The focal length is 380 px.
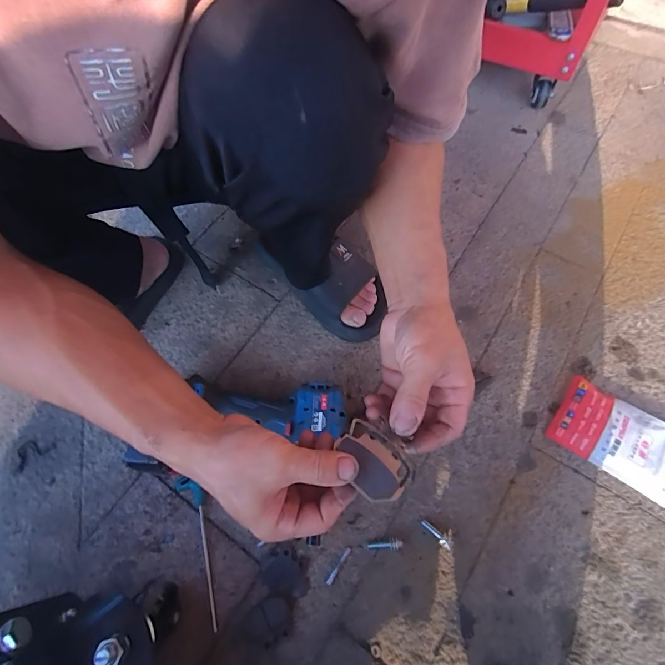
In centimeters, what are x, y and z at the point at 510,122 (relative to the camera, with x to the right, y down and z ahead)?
(34.4, -40.4, 73.0)

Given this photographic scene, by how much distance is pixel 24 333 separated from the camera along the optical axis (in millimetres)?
262

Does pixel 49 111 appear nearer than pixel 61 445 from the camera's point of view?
Yes

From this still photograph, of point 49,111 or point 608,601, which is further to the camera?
point 608,601

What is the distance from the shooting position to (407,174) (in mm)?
332

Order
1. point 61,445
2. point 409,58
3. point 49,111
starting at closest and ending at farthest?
1. point 49,111
2. point 409,58
3. point 61,445

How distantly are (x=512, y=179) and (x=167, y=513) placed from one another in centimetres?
74.7

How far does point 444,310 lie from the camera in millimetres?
306

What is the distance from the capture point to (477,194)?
2.153 ft

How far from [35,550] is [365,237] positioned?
0.614 metres

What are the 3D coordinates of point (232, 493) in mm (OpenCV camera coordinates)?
(-66, 107, 252)

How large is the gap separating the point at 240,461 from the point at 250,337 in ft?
1.095

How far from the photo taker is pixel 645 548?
42.7 cm

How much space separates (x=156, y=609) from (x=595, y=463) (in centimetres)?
52.2

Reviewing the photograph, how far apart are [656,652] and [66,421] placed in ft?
2.438

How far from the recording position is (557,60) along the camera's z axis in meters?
0.645

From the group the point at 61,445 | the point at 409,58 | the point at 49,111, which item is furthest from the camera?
the point at 61,445

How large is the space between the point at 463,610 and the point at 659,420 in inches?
13.26

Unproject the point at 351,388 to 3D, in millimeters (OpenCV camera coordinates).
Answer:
(26, 78, 526)

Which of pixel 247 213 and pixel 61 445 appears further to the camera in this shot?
pixel 61 445

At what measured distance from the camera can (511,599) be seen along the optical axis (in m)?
0.415

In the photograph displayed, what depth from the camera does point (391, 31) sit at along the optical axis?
22.7 cm

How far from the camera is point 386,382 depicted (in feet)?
1.129
